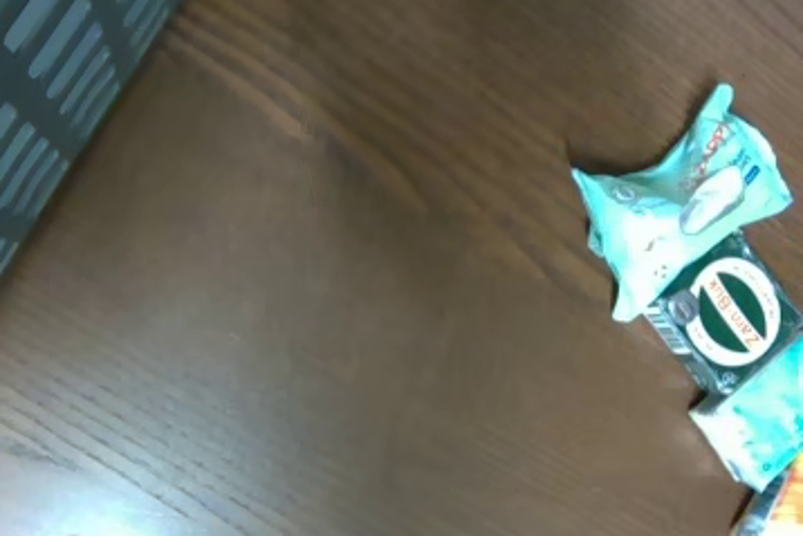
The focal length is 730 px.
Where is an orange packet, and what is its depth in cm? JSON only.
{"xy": [786, 525], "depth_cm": 37.8}
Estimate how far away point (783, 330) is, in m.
0.382
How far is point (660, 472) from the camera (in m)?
0.392
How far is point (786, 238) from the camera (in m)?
0.411
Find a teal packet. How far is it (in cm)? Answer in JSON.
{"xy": [665, 209], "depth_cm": 35.0}
